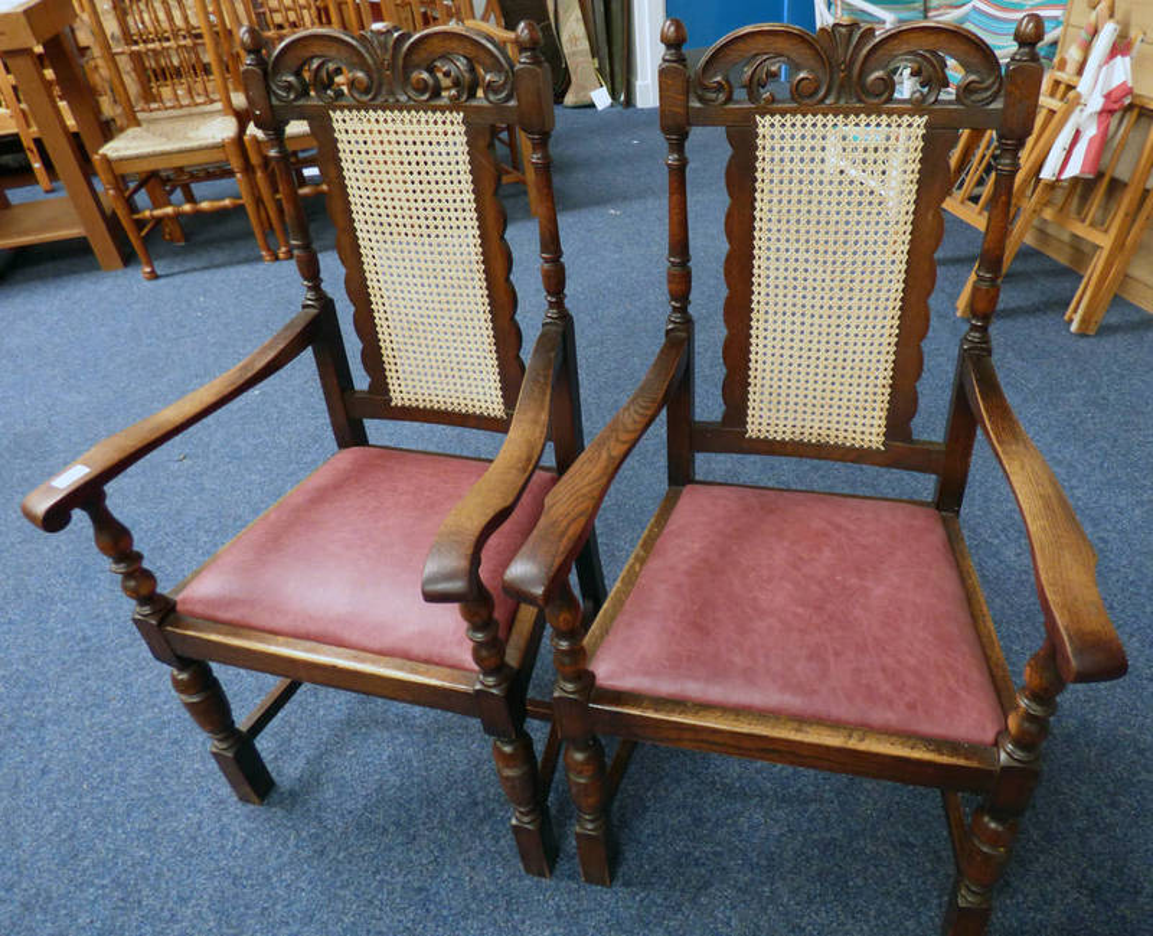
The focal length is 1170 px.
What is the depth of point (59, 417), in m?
2.81
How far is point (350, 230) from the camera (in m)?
1.64
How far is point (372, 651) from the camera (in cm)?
143.5
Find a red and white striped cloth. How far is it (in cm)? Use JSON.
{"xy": [1093, 108], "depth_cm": 260.5}
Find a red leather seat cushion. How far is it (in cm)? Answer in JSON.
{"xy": [806, 615], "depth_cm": 139.6}
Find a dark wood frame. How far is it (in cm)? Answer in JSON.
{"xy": [973, 405], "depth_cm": 145.2}
